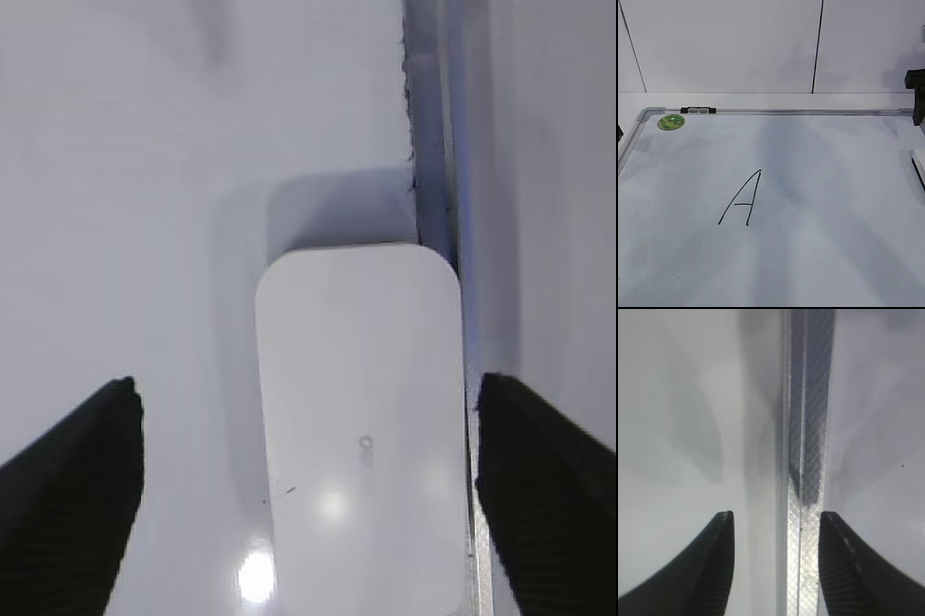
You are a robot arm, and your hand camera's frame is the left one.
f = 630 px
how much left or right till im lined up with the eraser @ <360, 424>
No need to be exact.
right by 2 centimeters
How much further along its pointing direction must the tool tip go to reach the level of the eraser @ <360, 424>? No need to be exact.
6 centimeters
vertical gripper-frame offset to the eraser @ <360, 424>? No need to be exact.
down by 5 centimeters
